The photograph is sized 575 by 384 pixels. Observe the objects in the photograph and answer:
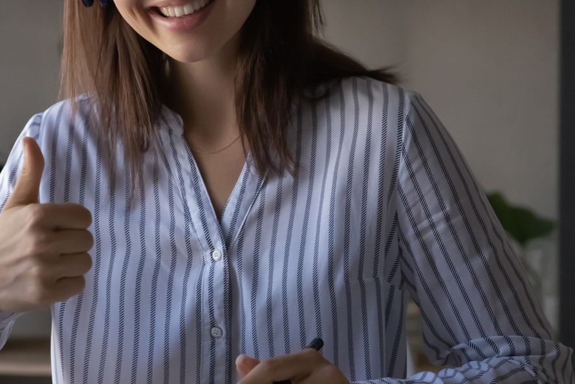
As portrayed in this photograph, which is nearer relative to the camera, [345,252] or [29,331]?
[345,252]

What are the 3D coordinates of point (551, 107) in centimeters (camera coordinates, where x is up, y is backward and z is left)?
(19, -265, -57)

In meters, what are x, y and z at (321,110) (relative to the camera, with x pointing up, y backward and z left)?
(0.10, -1.43, -0.04)

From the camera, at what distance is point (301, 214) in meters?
1.37

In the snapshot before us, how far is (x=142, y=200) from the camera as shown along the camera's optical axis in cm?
140

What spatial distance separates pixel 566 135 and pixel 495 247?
38.3 inches

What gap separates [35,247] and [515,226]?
1.60 metres

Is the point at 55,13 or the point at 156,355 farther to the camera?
the point at 55,13

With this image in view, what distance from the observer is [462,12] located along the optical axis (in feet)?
8.70

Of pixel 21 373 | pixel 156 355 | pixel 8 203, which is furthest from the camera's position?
pixel 21 373

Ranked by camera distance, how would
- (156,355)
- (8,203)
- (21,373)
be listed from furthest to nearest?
(21,373) → (156,355) → (8,203)

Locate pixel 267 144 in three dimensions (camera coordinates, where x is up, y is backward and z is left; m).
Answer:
(0.06, -1.39, 0.02)

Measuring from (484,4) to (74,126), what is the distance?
1.41 meters

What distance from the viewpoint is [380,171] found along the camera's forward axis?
136 cm

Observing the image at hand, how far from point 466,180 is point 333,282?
19 cm

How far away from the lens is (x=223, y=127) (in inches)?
57.8

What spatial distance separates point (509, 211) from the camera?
2506 millimetres

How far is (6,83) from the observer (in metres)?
2.79

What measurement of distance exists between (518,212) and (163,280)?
1.31 metres

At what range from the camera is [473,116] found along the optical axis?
267 centimetres

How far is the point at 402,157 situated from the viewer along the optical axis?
1.36m

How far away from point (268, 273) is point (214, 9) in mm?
308

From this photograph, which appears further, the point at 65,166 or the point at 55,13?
the point at 55,13
